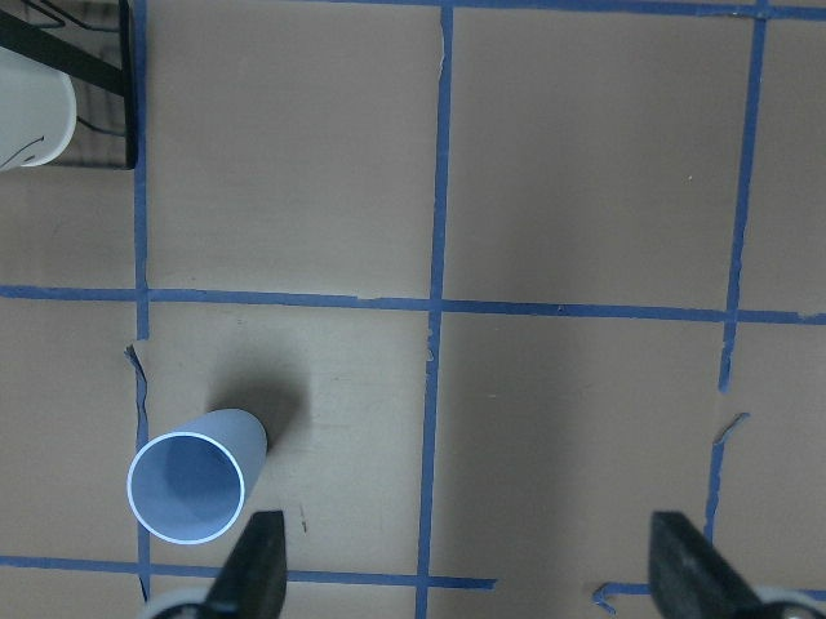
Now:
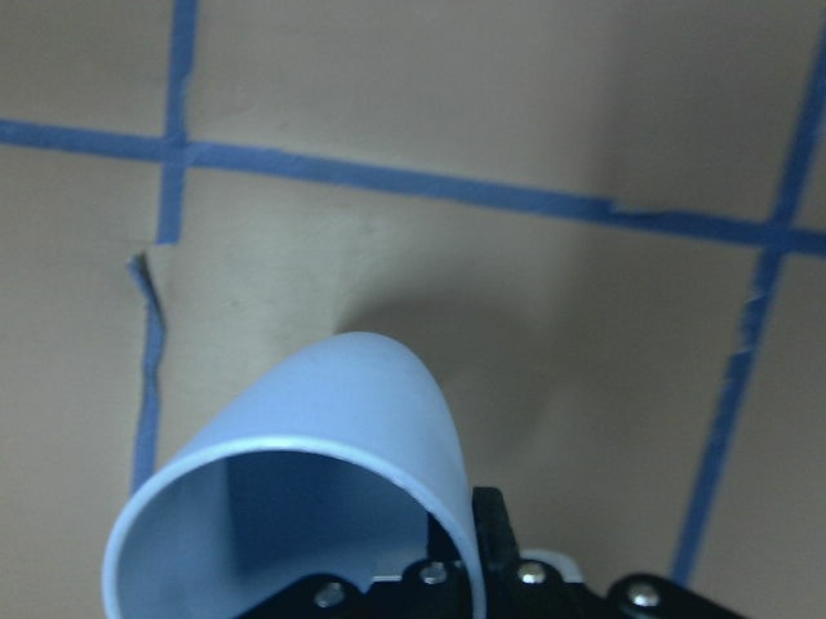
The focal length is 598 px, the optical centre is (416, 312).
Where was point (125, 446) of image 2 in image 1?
[130, 446]
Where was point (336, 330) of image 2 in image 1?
[231, 372]
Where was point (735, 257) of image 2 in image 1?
[417, 316]
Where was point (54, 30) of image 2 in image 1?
[78, 244]
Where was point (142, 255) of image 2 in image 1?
[131, 346]
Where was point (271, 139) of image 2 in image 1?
[189, 284]
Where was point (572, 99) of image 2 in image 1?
[328, 252]
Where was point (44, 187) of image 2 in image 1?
[78, 319]
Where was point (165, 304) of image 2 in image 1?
[145, 370]
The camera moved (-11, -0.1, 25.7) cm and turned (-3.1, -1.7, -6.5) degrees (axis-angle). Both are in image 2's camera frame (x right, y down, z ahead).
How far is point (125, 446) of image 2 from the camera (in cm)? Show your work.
Match in image 1: (130, 446)
Lens distortion: small
Without the rotation = (130, 446) rotated by (3.1, 1.7, 6.5) degrees = (143, 380)
Disparity in y = 380 - 446 = -66 px
Pixels from centre = 380 - 312 = 68 px
Depth = (focal length × move down - pixels from centre × move ahead) / disparity = (598 × (-0.1) - 68 × 25.7) / (-66) = (-59.8 - 1747.6) / (-66) = -1807.4 / (-66) = 27.4 cm
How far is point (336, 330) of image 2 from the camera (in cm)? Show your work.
Match in image 1: (231, 372)
Lens distortion: small
Without the rotation = (231, 372) rotated by (3.1, 1.7, 6.5) degrees = (247, 319)
Disparity in x = 247 - 336 = -89 px
Pixels from centre = 247 - 416 = -169 px
Depth = (focal length × move right - pixels from centre × move ahead) / disparity = (598 × (-11) - (-169) × 25.7) / (-89) = (-6578 - (-4343.3)) / (-89) = -2234.7 / (-89) = 25.1 cm
